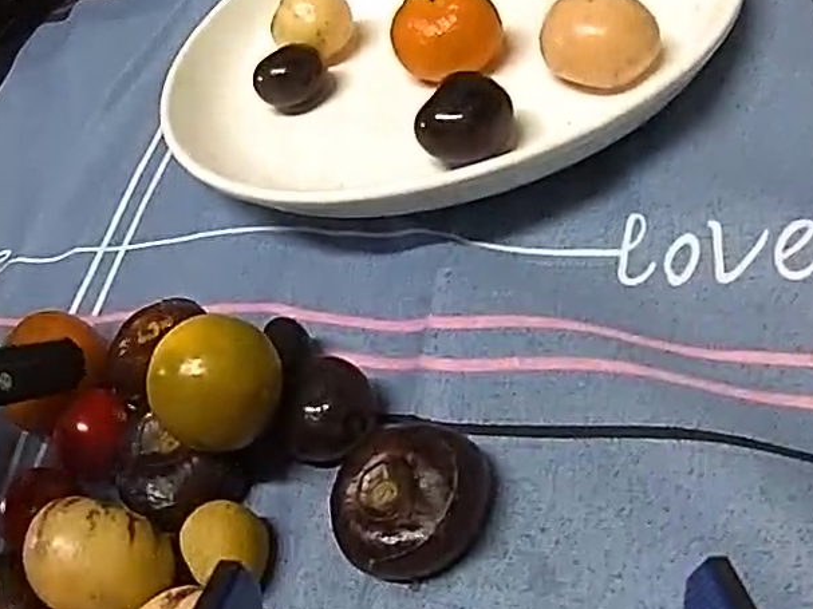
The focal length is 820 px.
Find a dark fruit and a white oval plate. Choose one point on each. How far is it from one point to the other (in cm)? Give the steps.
Dark fruit: at (418, 485), depth ≈ 20.7 cm
White oval plate: at (343, 158), depth ≈ 31.5 cm
Gap across the image ≈ 11.8 cm
Depth gap = 31.5 - 20.7 = 10.8 cm
Distance = sqrt(gap across the image^2 + depth gap^2) = sqrt(11.8^2 + 10.8^2) = 16.0 cm
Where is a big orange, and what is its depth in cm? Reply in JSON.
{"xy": [448, 31], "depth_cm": 30.3}
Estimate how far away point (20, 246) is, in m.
0.36
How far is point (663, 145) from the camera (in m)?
0.27
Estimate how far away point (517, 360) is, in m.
0.24
